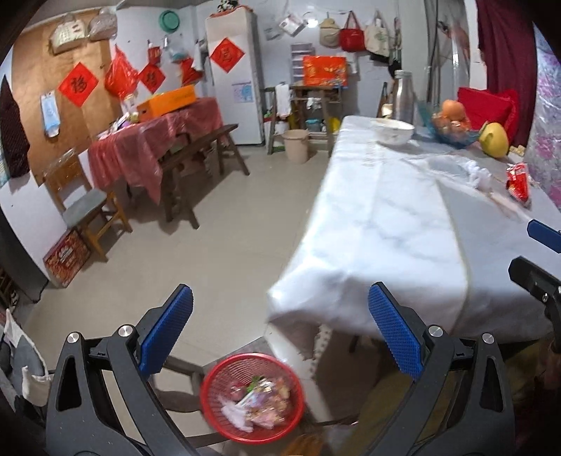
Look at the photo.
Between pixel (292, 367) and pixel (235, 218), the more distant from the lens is pixel (235, 218).
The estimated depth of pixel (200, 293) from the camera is 1026 millimeters.
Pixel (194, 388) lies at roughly 423 millimeters from the camera.
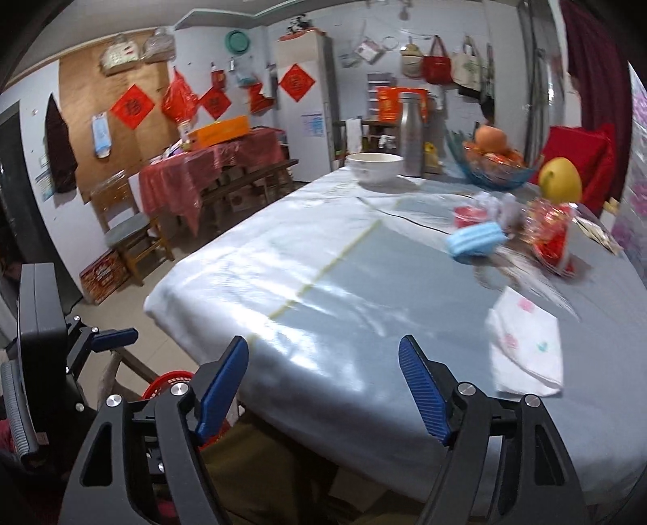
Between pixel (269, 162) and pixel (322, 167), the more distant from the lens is pixel (322, 167).
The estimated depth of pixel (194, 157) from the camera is 1231 millimeters.
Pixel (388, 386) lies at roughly 162 millimeters from the camera.
